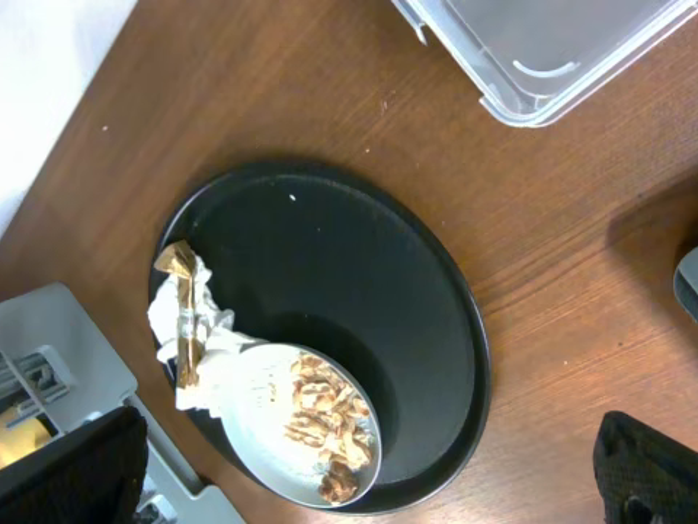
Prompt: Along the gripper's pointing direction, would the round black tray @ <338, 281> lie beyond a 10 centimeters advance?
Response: yep

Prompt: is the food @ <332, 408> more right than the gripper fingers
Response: nope

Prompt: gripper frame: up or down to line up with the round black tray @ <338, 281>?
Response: down

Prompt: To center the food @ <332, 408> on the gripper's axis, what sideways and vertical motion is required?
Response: 3.7 centimeters left / 25.0 centimeters down

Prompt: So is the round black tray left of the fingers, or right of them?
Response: left

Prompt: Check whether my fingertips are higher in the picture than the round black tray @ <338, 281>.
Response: nope

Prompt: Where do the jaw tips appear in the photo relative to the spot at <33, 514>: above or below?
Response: above

